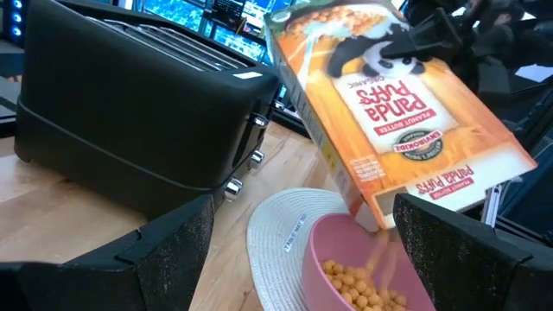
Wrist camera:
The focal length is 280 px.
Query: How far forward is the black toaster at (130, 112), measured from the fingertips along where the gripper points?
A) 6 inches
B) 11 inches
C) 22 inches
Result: A)
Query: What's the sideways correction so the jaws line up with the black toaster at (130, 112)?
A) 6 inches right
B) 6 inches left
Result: B)
